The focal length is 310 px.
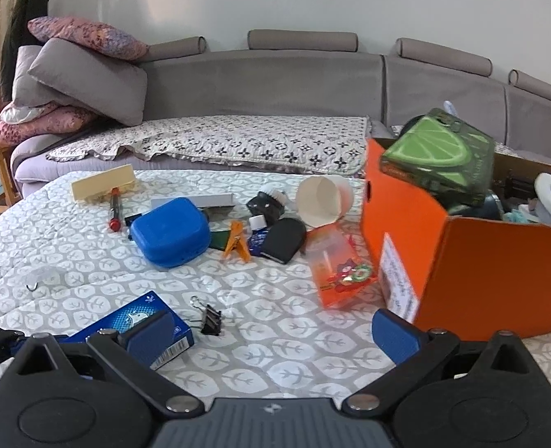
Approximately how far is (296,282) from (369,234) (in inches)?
3.38

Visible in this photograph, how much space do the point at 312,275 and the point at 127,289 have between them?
0.15 meters

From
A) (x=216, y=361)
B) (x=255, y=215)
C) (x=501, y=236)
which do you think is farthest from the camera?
(x=255, y=215)

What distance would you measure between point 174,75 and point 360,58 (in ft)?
2.98

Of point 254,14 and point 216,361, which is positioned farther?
point 254,14

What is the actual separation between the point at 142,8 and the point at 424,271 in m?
1.85

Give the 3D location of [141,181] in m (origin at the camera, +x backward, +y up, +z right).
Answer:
(-0.453, 0.070, -0.212)

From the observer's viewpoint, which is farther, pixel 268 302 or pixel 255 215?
pixel 255 215

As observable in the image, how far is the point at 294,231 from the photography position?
0.28m

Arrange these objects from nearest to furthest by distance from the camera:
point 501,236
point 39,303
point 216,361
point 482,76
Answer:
point 501,236
point 216,361
point 39,303
point 482,76

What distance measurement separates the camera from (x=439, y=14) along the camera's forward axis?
1093mm

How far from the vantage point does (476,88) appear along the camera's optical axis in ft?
3.80

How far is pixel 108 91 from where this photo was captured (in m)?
1.12

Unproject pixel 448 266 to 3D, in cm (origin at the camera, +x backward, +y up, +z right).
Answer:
(-13.7, -2.0, 8.8)

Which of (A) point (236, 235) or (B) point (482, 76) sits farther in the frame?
(B) point (482, 76)

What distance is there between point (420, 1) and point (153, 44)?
1.39 metres

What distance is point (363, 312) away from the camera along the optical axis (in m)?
0.21

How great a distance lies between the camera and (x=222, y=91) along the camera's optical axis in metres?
1.38

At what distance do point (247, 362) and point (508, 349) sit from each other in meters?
0.14

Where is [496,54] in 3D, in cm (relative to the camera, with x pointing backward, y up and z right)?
(-110.7, 91.9, 115.2)

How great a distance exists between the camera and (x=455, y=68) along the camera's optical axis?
1.17 m

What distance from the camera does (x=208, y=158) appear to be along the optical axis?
0.80 meters

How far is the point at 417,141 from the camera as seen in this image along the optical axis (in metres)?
0.19
